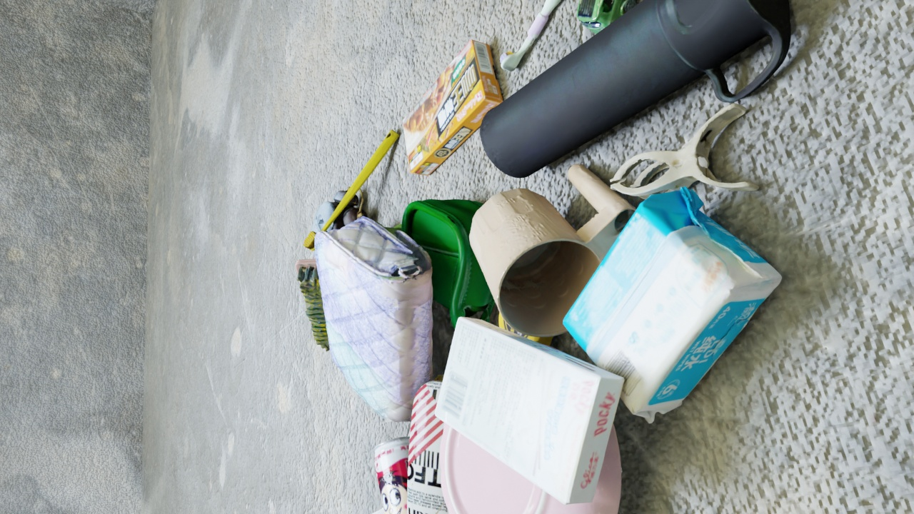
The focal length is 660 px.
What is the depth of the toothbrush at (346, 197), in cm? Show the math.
Edges: (397, 132), (305, 248)
True size across the view ≈ 19.0 cm
Apparent size = √((397 − 305)² + (248 − 132)²) = 148 px
Depth = focal length × true size / apparent size = 660 × 19.0 / 148 = 84.7 cm
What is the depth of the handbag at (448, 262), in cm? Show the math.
Edges: (438, 199), (455, 324)
True size across the view ≈ 12.6 cm
Apparent size = √((455 − 438)² + (324 − 199)²) = 126 px
Depth = focal length × true size / apparent size = 660 × 12.6 / 126 = 66.0 cm
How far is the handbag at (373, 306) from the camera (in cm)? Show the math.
Edges: (365, 217), (399, 421)
True size across the view ≈ 21.0 cm
Apparent size = √((399 − 365)² + (421 − 217)²) = 207 px
Depth = focal length × true size / apparent size = 660 × 21.0 / 207 = 67.0 cm
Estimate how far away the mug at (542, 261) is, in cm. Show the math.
Edges: (587, 168), (500, 321)
True size across the view ≈ 13.8 cm
Apparent size = √((587 − 500)² + (321 − 168)²) = 176 px
Depth = focal length × true size / apparent size = 660 × 13.8 / 176 = 51.8 cm
